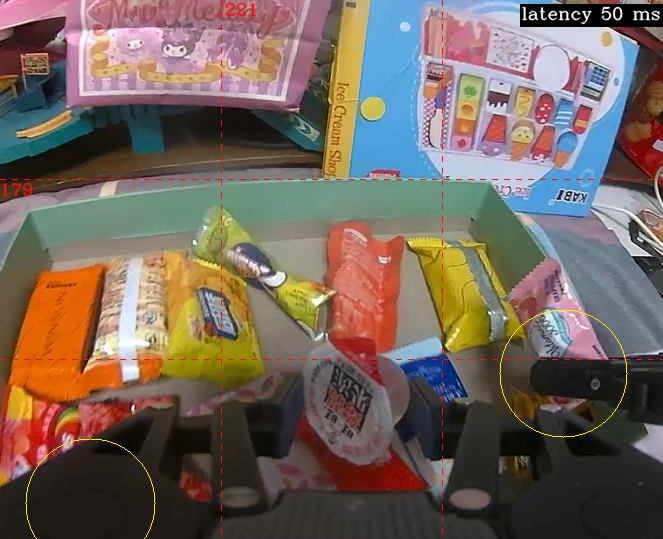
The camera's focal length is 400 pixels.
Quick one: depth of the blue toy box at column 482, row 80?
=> 304 mm
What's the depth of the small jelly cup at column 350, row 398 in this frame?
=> 135 mm
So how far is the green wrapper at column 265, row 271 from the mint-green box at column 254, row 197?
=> 65 mm
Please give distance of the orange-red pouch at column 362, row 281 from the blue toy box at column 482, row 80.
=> 212 mm
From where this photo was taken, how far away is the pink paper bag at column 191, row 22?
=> 244 mm
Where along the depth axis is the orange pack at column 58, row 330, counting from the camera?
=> 206 mm
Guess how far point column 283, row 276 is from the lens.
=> 248 mm
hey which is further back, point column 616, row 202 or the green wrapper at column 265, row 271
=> point column 616, row 202
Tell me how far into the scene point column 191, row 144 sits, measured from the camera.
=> 379 mm
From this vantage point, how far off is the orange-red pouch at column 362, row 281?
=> 269 mm
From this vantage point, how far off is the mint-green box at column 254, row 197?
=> 281 mm
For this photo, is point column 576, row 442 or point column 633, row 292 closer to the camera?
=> point column 576, row 442
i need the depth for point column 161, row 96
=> 283 mm
